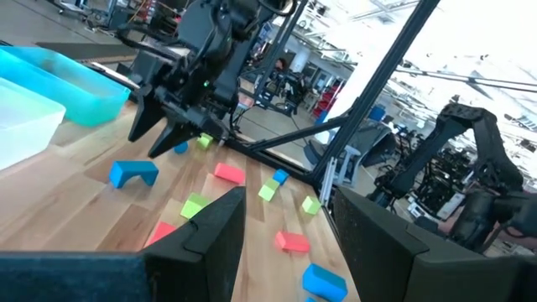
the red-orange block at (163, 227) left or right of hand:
left
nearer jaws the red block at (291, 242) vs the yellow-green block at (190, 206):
the yellow-green block
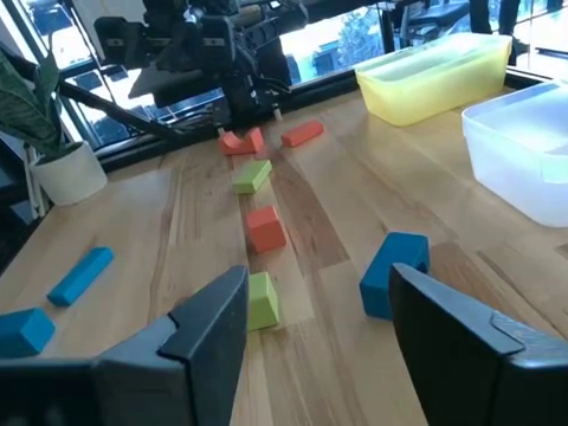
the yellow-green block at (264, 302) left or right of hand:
left
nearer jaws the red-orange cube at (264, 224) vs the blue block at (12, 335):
the red-orange cube
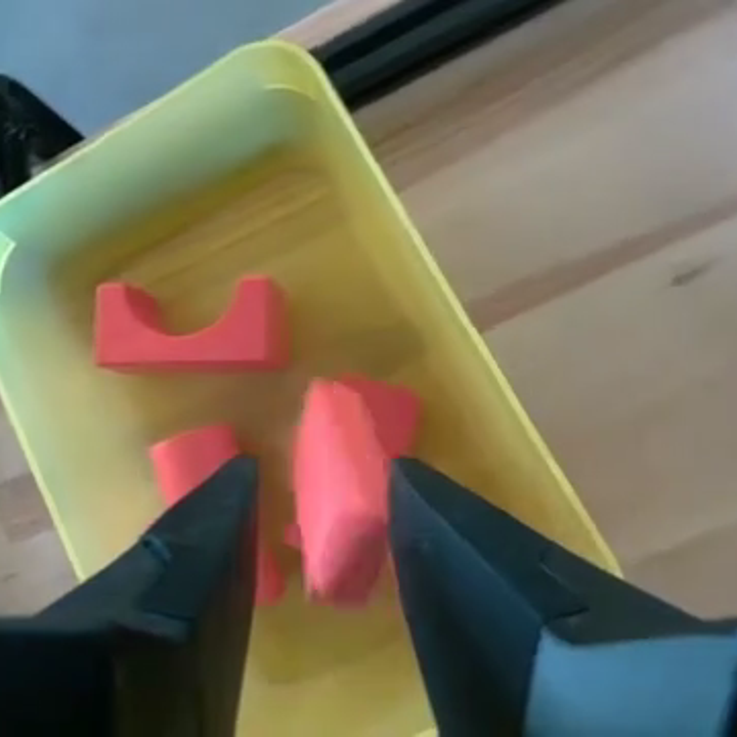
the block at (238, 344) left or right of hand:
left
